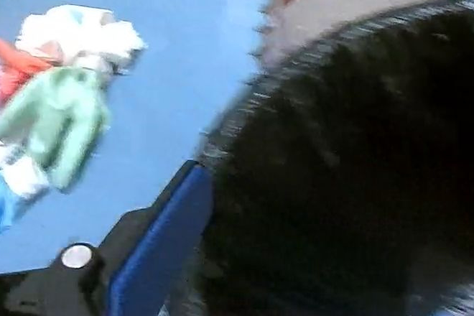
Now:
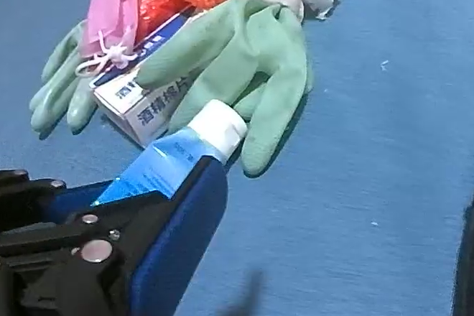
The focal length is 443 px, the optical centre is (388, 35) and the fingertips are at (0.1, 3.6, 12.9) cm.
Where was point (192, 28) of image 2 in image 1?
[23, 95]
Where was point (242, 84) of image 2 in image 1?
[57, 129]
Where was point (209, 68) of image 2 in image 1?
[37, 122]
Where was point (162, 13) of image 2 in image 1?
[15, 86]
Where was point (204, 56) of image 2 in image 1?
[33, 114]
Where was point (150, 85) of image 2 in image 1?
[3, 139]
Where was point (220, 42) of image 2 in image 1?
[41, 103]
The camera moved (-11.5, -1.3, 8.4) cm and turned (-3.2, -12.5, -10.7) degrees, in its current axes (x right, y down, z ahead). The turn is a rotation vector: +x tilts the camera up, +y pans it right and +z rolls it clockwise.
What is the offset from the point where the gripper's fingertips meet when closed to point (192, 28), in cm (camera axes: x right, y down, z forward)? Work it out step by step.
In image 1: (23, 95)
Lens distortion: too large to triangulate
Estimated depth ≈ 23.1 cm
Right of the camera ≈ -11.0 cm
Down from the camera ≈ -0.4 cm
From the fingertips = (right, down, depth) - fingertips = (-11.0, -0.4, 23.1) - (0.1, 3.6, 12.9) = (-11.1, -4.0, 10.2) cm
Between the fingers? no
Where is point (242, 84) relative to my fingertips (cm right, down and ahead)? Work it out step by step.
In image 1: (57, 129)
Lens distortion: too large to triangulate
Estimated depth ≈ 23.8 cm
Right of the camera ≈ -8.2 cm
Down from the camera ≈ 2.7 cm
From the fingertips = (right, down, depth) - fingertips = (-8.2, 2.7, 23.8) - (0.1, 3.6, 12.9) = (-8.3, -0.9, 10.9) cm
Between the fingers? no
